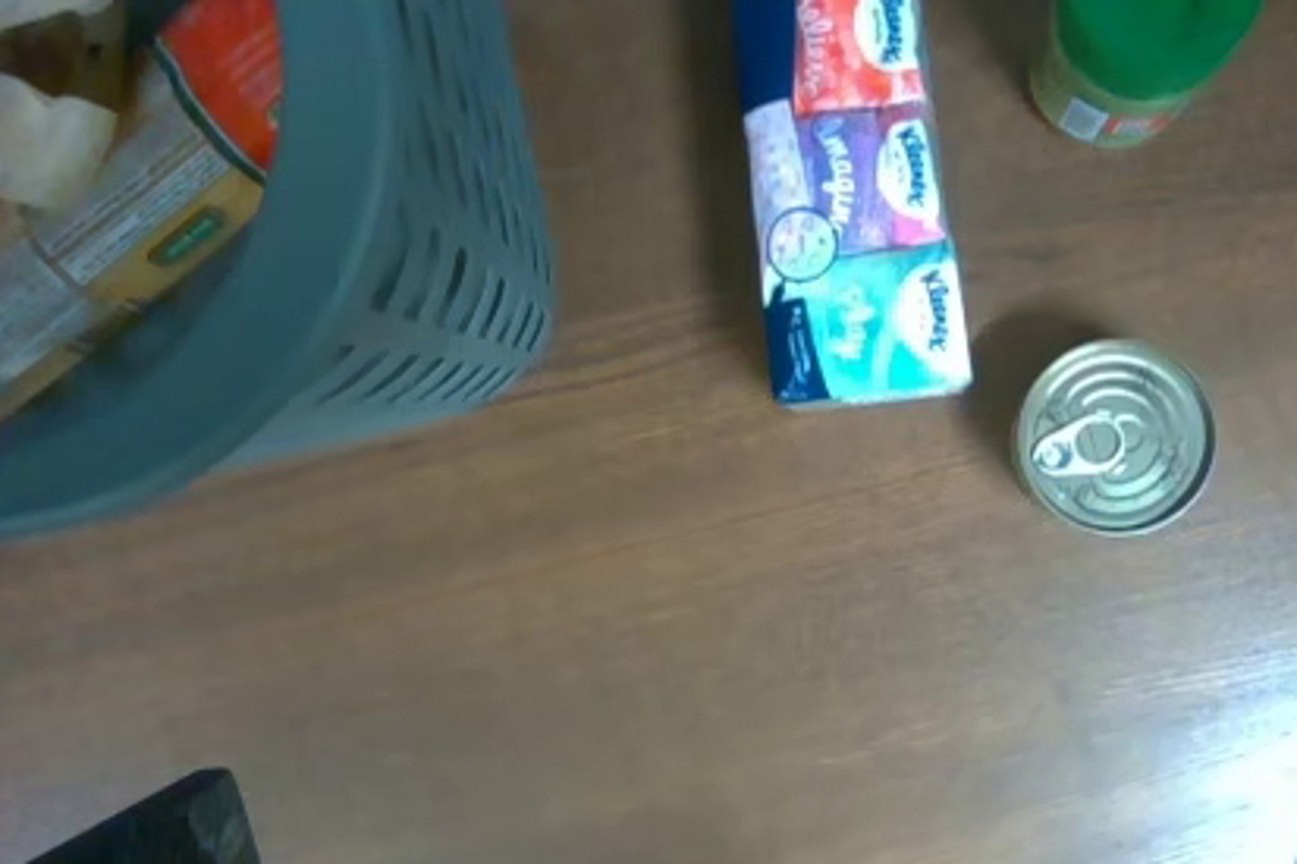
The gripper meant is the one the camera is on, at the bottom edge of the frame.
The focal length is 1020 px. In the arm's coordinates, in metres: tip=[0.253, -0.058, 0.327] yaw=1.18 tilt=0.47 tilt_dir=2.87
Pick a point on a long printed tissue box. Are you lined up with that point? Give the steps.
Long printed tissue box: pixel (852, 139)
Going straight down, the gripper lands at: (832, 563)
Error right in the picture ≈ 0.007 m
Error up in the picture ≈ 0.161 m
Picture right, in the arm's axes = (cos(yaw), sin(yaw)) = (cos(1.18), sin(1.18)) = (0.381, 0.925)
Picture up, in the arm's axes = (-sin(yaw), cos(yaw)) = (-0.925, 0.381)
Move = error right · picture right + error up · picture up = 0.007 · (0.381, 0.925) + 0.161 · (-0.925, 0.381) = (-0.146, 0.068) m
Target = tip + move = (0.253, -0.058) + (-0.146, 0.068) = (0.107, 0.010) m
Length of the move = √((-0.146)² + 0.068²) = 0.161 m
Lined up (within 0.02 m)? 0.161 ≥ 0.02, so no
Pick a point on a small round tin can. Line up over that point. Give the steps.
Small round tin can: pixel (1107, 435)
Going straight down, the gripper lands at: (832, 563)
Error right in the picture ≈ 0.107 m
Error up in the picture ≈ 0.054 m
Picture right, in the arm's axes = (cos(yaw), sin(yaw)) = (cos(1.18), sin(1.18)) = (0.381, 0.925)
Picture up, in the arm's axes = (-sin(yaw), cos(yaw)) = (-0.925, 0.381)
Move = error right · picture right + error up · picture up = 0.107 · (0.381, 0.925) + 0.054 · (-0.925, 0.381) = (-0.009, 0.120) m
Target = tip + move = (0.253, -0.058) + (-0.009, 0.120) = (0.244, 0.062) m
Length of the move = √((-0.009)² + 0.120²) = 0.120 m
Lined up already (within 0.02 m)? 0.120 ≥ 0.02, so no
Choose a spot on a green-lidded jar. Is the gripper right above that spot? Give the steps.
Green-lidded jar: pixel (1154, 17)
Going straight down, the gripper lands at: (832, 563)
Error right in the picture ≈ 0.109 m
Error up in the picture ≈ 0.194 m
Picture right, in the arm's axes = (cos(yaw), sin(yaw)) = (cos(1.18), sin(1.18)) = (0.381, 0.925)
Picture up, in the arm's axes = (-sin(yaw), cos(yaw)) = (-0.925, 0.381)
Move = error right · picture right + error up · picture up = 0.109 · (0.381, 0.925) + 0.194 · (-0.925, 0.381) = (-0.138, 0.175) m
Target = tip + move = (0.253, -0.058) + (-0.138, 0.175) = (0.115, 0.117) m
Length of the move = √((-0.138)² + 0.175²) = 0.223 m
Lined up (within 0.02 m)? 0.223 ≥ 0.02, so no
